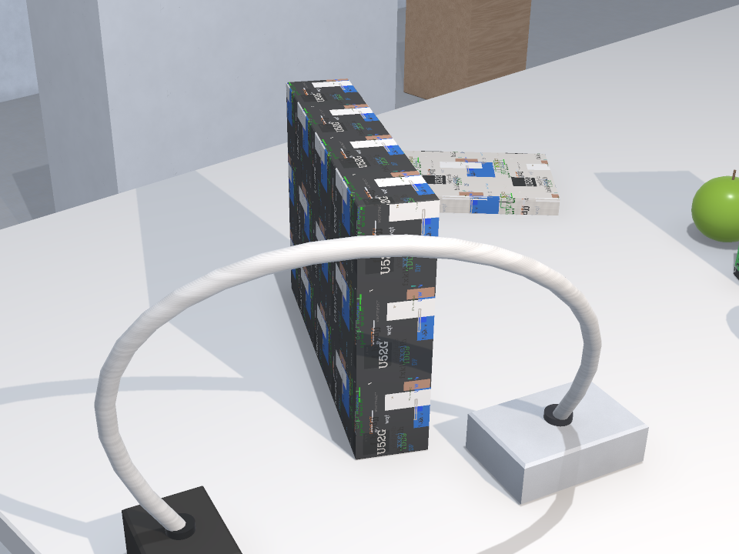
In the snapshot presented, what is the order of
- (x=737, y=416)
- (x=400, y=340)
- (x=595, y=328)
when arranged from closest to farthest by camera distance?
(x=595, y=328) < (x=400, y=340) < (x=737, y=416)

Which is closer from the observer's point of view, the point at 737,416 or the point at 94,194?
the point at 737,416

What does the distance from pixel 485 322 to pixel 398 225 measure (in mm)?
275

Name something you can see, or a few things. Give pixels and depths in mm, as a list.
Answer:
- book (489,181): 1145 mm

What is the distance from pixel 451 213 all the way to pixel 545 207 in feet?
0.33

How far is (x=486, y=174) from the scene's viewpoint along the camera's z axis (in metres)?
1.17

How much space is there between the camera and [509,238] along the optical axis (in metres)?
1.06

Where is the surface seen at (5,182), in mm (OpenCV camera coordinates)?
(-1103, -285, 3140)

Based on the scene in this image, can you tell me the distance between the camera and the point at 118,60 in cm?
205.8

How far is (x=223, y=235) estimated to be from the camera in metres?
1.06

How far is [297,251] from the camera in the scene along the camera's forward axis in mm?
483

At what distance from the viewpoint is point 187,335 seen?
0.88 m

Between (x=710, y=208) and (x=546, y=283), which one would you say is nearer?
(x=546, y=283)

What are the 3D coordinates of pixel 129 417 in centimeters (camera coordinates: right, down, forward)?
(-17.9, 10.5, 77.6)

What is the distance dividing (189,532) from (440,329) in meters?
0.35

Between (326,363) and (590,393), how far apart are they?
205 millimetres

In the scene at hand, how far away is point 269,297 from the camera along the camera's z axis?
94.3 centimetres

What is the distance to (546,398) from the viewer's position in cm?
74.6
